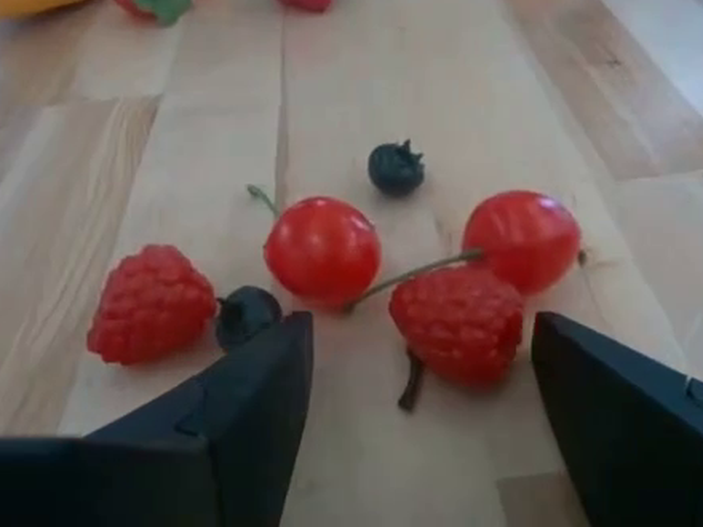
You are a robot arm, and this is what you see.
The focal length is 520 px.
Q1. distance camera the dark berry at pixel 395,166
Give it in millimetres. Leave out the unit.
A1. 139

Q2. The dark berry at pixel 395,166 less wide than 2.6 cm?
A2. Yep.

